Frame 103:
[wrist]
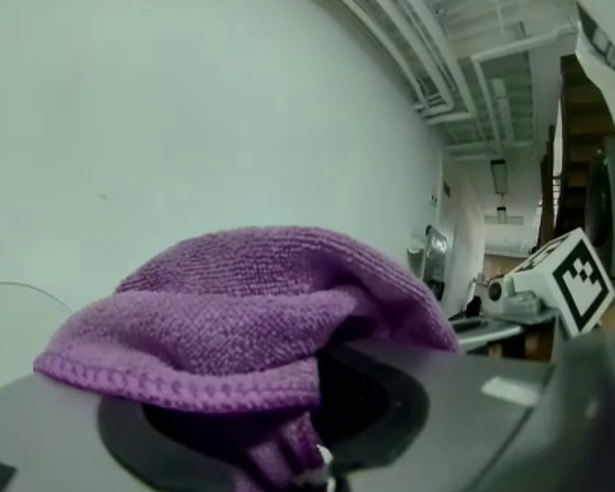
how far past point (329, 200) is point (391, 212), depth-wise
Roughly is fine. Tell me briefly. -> 507 millimetres more distance.
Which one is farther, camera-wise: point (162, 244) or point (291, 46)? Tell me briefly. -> That would be point (291, 46).
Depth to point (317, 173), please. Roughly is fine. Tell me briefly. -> 1108 millimetres, roughly.
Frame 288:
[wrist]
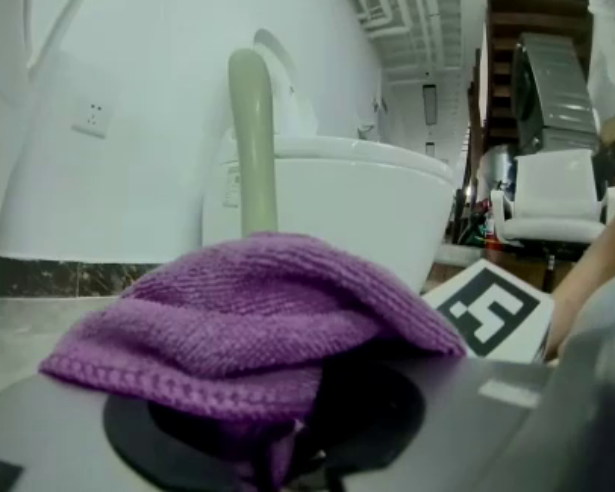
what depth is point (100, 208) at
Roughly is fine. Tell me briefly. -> Approximately 404 millimetres.
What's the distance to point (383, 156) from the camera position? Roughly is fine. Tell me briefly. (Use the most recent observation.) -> Its depth is about 419 millimetres.
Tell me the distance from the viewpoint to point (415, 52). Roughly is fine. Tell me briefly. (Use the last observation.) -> Around 2283 millimetres.
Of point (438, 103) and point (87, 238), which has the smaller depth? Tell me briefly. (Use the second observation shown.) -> That would be point (87, 238).
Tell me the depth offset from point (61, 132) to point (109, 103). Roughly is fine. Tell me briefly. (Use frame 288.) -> 75 millimetres behind.
